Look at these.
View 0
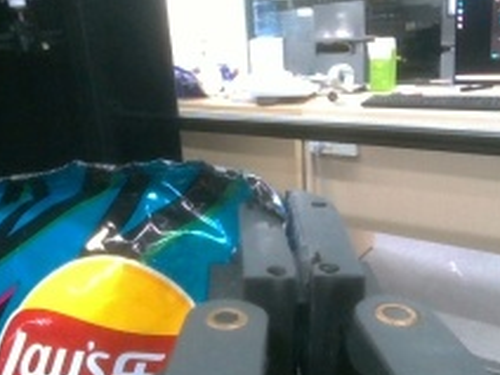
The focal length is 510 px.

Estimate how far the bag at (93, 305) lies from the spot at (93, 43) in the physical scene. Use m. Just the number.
1.5

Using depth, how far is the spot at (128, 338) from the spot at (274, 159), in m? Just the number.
1.7

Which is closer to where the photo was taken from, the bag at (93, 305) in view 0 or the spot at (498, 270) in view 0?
bag at (93, 305) in view 0

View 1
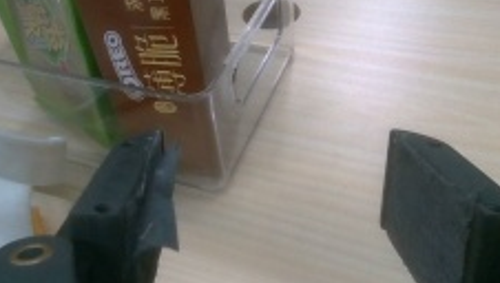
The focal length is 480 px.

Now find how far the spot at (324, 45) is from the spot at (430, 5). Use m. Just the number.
0.1

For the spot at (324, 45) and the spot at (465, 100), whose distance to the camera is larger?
spot at (324, 45)

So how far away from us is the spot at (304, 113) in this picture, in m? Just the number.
0.3

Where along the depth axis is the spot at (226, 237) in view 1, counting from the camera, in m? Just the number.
0.3

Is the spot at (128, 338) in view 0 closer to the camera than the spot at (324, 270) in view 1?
yes

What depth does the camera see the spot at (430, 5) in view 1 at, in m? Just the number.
0.4

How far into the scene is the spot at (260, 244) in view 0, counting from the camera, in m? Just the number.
0.1

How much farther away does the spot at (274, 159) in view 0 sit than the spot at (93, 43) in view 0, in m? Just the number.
0.4

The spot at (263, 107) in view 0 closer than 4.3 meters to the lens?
yes

